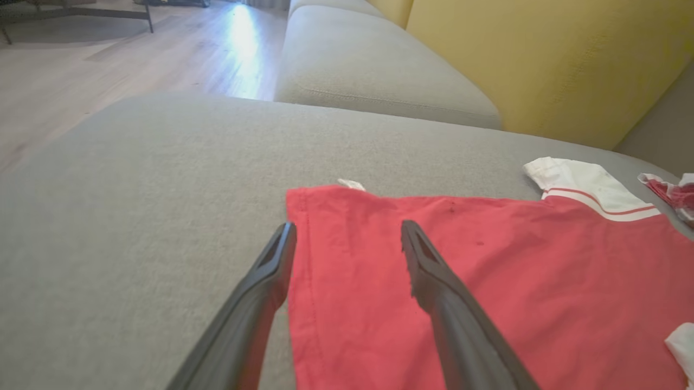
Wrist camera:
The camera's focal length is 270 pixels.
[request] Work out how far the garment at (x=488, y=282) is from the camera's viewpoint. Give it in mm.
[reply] About 200 mm.
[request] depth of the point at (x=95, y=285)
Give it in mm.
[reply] About 160 mm.
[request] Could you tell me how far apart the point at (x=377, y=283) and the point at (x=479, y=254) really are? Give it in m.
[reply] About 0.096 m.
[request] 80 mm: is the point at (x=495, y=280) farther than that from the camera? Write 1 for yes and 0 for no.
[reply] 1
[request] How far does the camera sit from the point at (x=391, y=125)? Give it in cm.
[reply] About 38.6 cm.
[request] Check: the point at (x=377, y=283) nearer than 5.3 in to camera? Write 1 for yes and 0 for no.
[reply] 0
